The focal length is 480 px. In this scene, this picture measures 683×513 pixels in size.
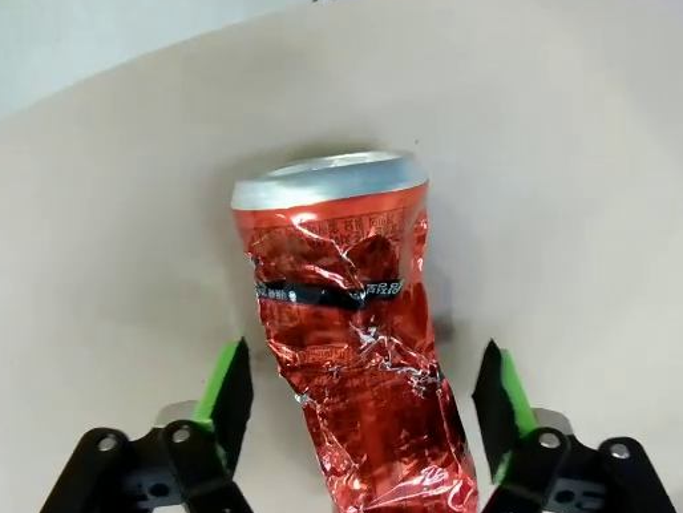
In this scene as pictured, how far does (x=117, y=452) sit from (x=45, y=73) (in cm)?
98.8

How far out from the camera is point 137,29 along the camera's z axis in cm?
79.8

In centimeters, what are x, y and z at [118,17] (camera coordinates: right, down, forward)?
(-43.1, -46.4, 78.8)

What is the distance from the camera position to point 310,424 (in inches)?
5.15

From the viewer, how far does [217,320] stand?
0.516 ft

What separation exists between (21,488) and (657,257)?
11.67 inches

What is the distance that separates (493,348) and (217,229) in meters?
0.092

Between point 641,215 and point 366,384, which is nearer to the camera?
point 366,384

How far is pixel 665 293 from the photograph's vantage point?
171 millimetres

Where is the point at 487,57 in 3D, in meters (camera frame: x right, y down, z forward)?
(0.047, -0.064, 0.142)

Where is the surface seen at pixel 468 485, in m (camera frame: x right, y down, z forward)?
(0.039, 0.070, 0.132)

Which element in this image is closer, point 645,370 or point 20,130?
point 20,130

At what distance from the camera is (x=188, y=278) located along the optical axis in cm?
15.3

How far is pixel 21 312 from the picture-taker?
0.150 m

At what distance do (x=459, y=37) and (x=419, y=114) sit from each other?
2.9 cm

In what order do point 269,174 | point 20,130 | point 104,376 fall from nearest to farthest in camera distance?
1. point 269,174
2. point 20,130
3. point 104,376

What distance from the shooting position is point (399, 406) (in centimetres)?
12.5

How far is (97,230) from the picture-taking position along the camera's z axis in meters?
0.146

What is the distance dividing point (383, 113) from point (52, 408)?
0.545ft

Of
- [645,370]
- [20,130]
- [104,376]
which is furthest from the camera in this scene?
[645,370]

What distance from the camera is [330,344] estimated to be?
0.395 ft

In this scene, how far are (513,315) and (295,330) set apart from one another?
0.087 metres

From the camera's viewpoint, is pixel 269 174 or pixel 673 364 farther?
pixel 673 364
